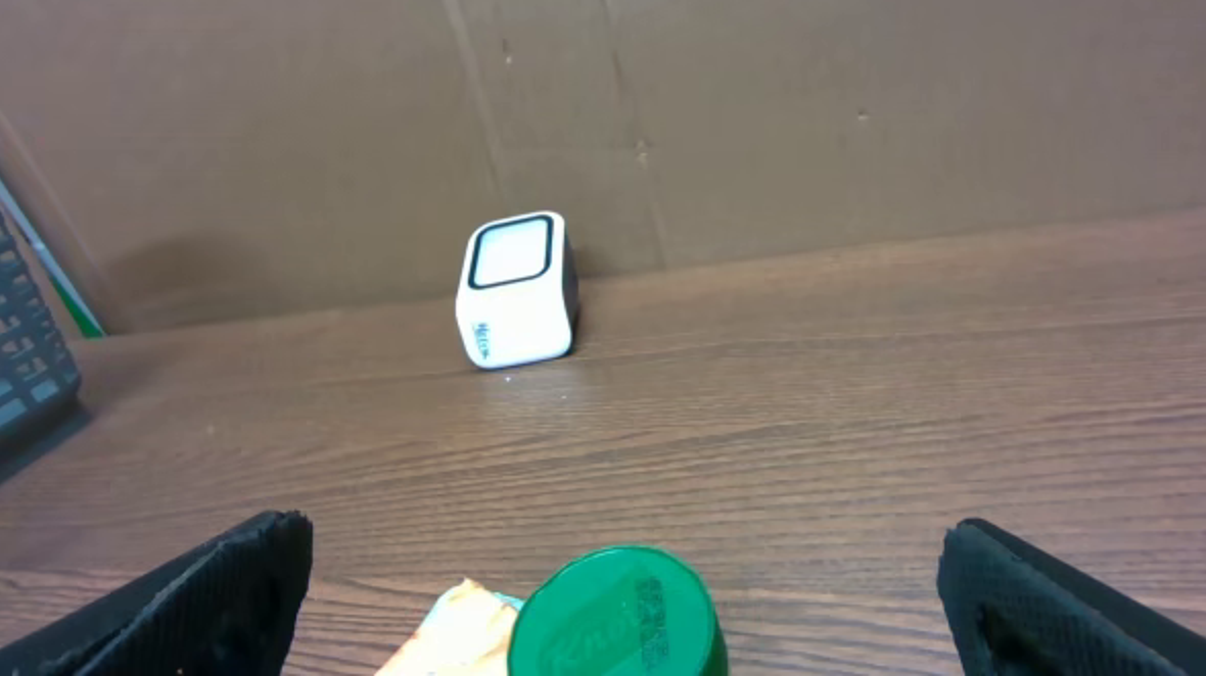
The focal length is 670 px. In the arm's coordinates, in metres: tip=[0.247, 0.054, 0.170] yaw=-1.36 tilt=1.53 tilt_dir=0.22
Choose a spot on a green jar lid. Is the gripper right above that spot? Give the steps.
Green jar lid: at (618, 617)
Spot straight below the gripper: below the picture
Gap right in the picture ~ -0.027 m
Gap up in the picture ~ 0.070 m
Picture right, in the arm's axes = (cos(yaw), sin(yaw)) = (cos(-1.36), sin(-1.36)) = (0.209, -0.978)
Picture up, in the arm's axes = (-sin(yaw), cos(yaw)) = (0.978, 0.209)
Move = gap right * picture right + gap up * picture up = -0.027 * (0.209, -0.978) + 0.070 * (0.978, 0.209) = (0.063, 0.041) m
Target = tip + move = (0.247, 0.054) + (0.063, 0.041) = (0.310, 0.095) m
Length of the move = sqrt(0.063**2 + 0.041**2) = 0.075 m
Lined up (within 0.02 m)? 0.075 >= 0.02, so no
